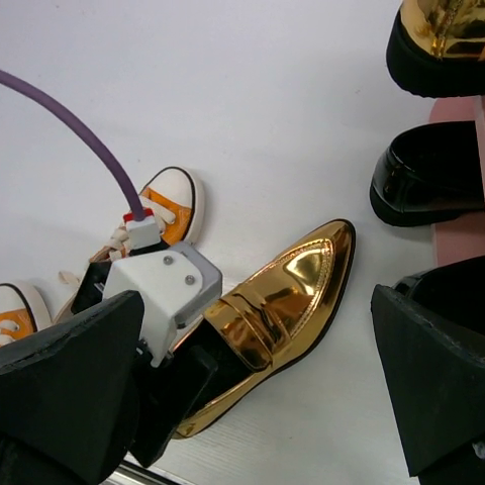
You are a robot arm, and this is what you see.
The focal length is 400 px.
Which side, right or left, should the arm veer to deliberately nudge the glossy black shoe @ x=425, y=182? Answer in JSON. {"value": "right"}
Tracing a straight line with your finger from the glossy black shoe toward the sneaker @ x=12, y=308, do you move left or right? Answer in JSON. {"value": "left"}
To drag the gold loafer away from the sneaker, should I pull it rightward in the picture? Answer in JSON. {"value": "yes"}
